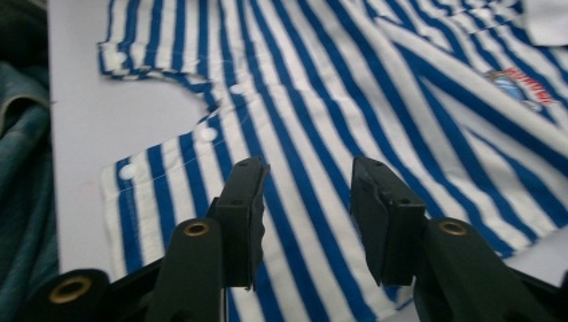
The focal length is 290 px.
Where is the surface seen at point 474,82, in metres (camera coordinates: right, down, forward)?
(0.127, -0.052, 0.193)

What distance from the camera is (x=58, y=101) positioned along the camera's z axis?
194 millimetres

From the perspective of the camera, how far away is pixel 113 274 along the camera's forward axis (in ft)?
0.46

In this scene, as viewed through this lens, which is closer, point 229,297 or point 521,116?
point 229,297

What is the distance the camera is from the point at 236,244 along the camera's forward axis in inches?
2.82

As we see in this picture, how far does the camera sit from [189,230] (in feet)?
0.22

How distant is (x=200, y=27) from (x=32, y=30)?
0.18 m

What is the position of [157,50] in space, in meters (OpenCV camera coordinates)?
(-0.094, -0.082, 0.215)

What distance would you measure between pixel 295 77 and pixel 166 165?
0.10m

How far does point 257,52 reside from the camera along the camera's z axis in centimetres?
21.2

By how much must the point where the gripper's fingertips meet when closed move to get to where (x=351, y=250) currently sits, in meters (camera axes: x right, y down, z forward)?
(0.024, 0.037, 0.029)

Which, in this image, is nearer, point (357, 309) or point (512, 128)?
point (357, 309)

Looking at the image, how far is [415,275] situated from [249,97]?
0.15 metres

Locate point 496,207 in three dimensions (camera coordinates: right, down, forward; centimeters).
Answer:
(10.9, 2.4, 14.8)

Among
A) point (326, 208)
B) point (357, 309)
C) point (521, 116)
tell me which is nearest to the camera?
point (357, 309)

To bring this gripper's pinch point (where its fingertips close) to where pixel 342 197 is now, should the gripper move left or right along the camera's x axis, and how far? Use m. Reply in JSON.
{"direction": "right", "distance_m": 0.022}

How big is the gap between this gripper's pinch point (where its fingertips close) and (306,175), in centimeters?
5.1

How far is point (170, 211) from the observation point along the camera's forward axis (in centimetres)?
15.6

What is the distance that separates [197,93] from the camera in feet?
0.64

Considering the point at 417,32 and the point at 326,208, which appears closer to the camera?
the point at 326,208

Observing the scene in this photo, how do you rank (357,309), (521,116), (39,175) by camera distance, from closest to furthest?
(357,309), (521,116), (39,175)

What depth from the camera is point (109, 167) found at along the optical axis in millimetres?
170

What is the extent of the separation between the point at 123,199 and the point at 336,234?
117mm

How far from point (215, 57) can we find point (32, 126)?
0.432ft

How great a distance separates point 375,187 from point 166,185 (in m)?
0.12

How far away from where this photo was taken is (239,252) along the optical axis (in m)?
0.07

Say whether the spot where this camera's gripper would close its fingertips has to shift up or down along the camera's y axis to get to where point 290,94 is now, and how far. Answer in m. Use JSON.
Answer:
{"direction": "up", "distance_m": 0.050}
